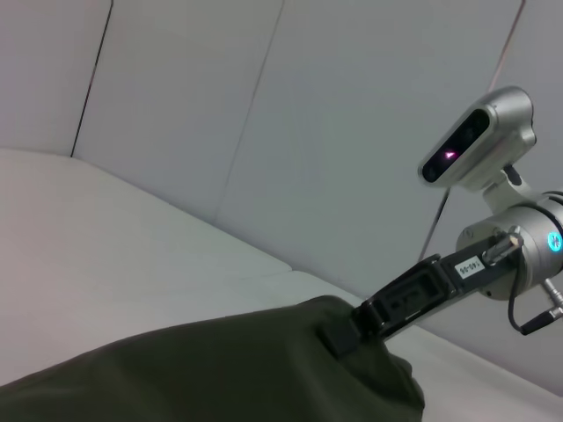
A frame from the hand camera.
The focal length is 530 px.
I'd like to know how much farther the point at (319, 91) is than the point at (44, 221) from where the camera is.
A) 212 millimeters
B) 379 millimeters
A
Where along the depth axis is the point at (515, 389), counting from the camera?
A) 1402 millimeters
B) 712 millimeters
B
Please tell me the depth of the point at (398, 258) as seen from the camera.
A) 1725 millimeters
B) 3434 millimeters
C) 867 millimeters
C
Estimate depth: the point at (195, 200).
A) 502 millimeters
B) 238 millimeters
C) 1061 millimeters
C
